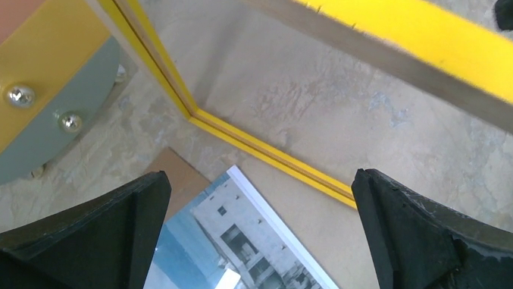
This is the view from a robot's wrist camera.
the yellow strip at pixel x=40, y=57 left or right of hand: left
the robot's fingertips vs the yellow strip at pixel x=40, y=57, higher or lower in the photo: lower
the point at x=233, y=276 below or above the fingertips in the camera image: below
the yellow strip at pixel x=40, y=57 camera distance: 29 cm
